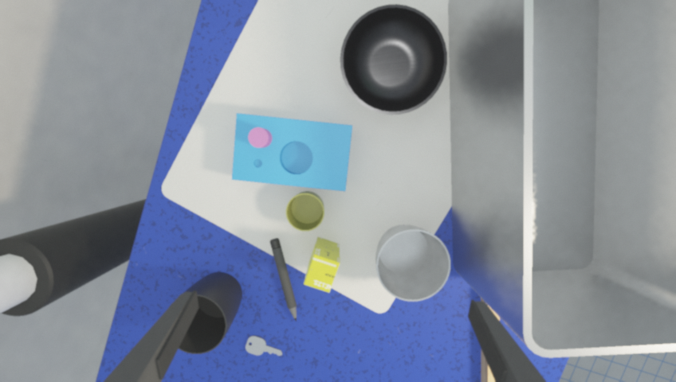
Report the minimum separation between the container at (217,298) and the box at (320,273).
3.2 inches

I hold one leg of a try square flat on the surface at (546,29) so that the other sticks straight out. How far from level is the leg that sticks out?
90°

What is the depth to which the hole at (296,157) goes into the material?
0.6 inches

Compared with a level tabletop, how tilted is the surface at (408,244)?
0°

